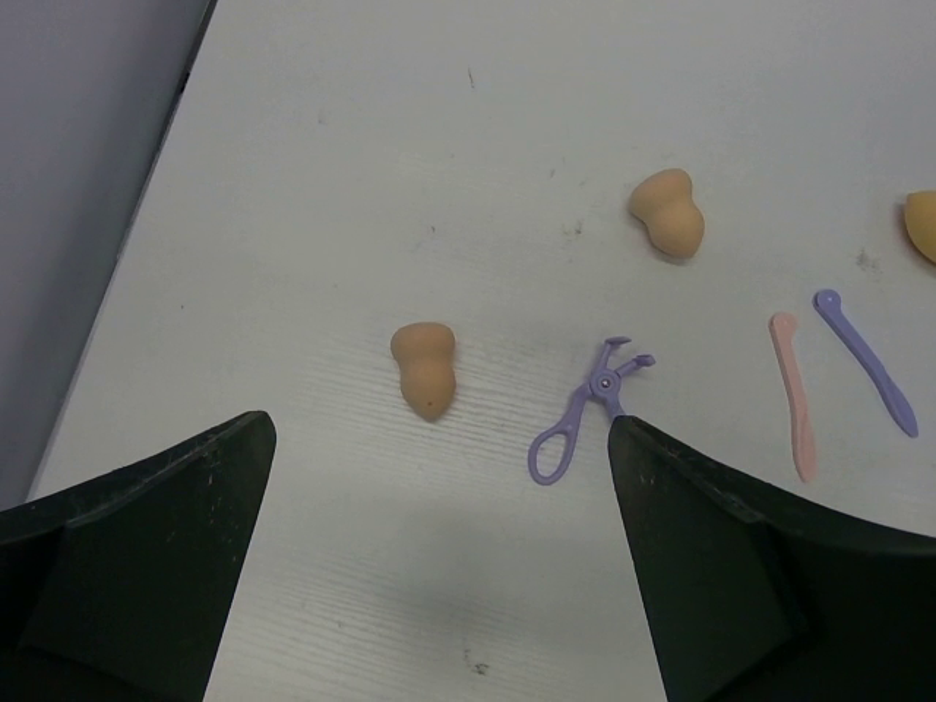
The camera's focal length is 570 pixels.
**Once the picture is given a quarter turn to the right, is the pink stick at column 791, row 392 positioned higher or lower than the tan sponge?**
lower

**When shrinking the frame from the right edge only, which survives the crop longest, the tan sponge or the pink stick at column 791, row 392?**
the tan sponge

